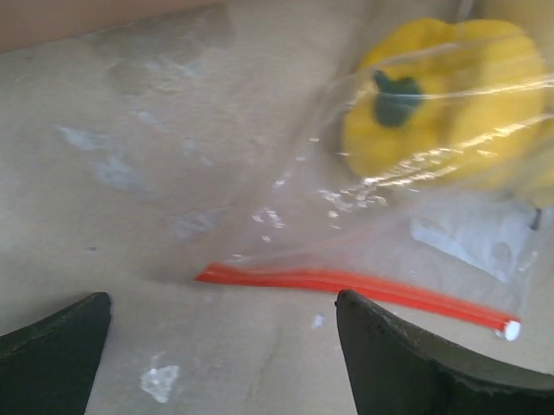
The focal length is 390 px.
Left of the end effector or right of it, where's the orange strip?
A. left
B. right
B
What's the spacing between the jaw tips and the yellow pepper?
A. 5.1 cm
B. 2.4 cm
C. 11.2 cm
C
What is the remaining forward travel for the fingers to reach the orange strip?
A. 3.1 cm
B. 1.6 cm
A
